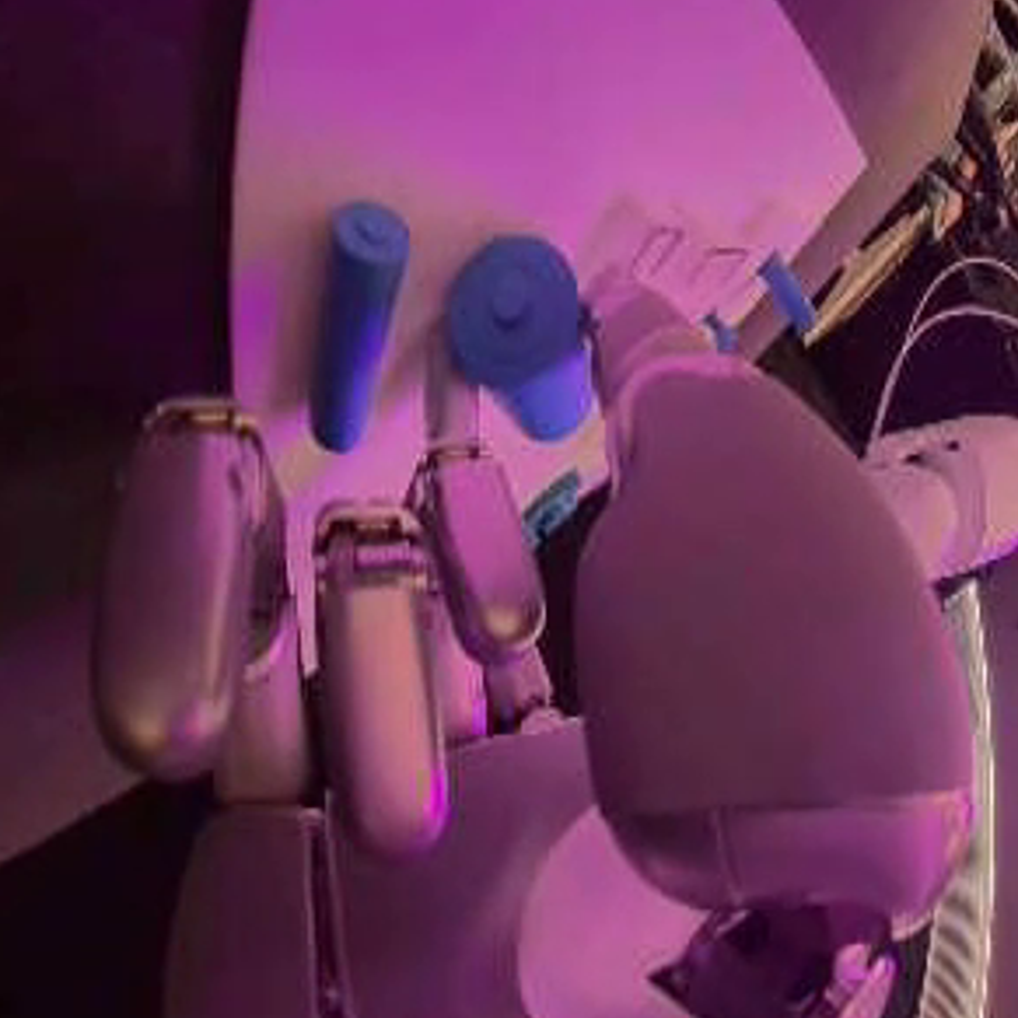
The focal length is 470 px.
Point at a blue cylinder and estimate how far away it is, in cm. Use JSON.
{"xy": [358, 313], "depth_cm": 8.7}
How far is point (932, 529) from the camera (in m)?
0.312
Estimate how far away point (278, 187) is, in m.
0.065
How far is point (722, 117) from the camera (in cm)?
13.5
